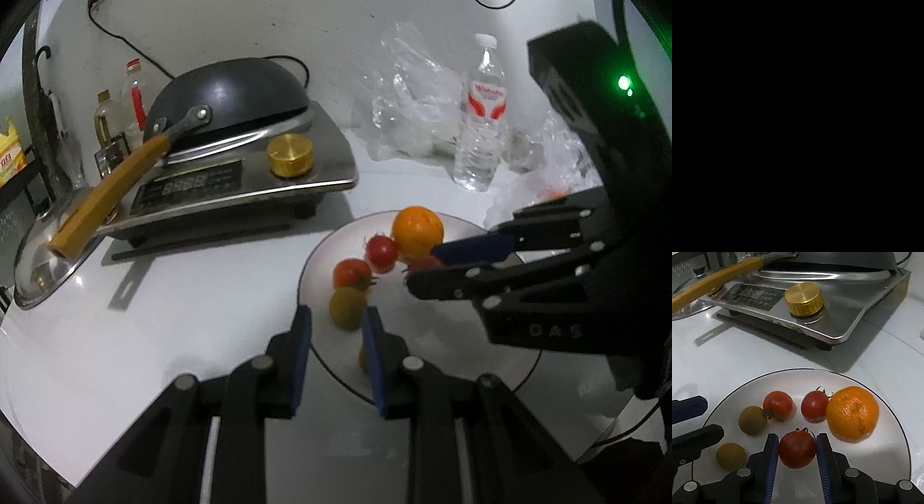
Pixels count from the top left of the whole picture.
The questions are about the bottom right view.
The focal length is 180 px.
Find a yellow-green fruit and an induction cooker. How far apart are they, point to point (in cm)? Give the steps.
Yellow-green fruit: at (753, 420), depth ~ 15.1 cm
Induction cooker: at (837, 317), depth ~ 17.0 cm
Gap across the image ~ 12.8 cm
Depth gap = 17.0 - 15.1 = 1.9 cm
Straight-line distance = sqrt(gap across the image**2 + depth gap**2) = sqrt(12.8**2 + 1.9**2) = 12.9 cm
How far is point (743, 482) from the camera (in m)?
0.07
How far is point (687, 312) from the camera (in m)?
0.41
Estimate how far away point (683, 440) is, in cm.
9.7
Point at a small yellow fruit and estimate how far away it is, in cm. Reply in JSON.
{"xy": [731, 456], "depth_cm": 13.3}
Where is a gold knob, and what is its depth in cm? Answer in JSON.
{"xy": [803, 300], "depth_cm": 15.9}
